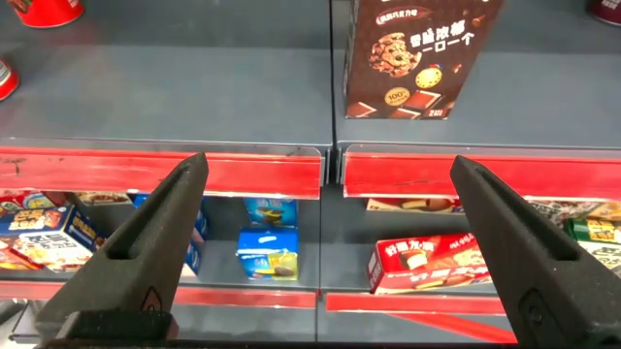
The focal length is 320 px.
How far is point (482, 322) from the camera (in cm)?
83.2
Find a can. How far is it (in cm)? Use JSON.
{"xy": [40, 15], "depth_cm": 35.2}
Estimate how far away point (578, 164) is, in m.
0.243
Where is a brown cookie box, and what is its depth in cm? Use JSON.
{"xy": [417, 38], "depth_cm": 20.5}
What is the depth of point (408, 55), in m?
0.216
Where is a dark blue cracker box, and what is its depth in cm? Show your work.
Position in the image: (266, 253)
Edges: (237, 253), (297, 253)
Size in the image = 297 − 237 = 60 px
Physical size ≈ 9.3 cm
Depth = focal length × physical size ÷ size in the image = 320 × 9.3 ÷ 60 = 49.6 cm
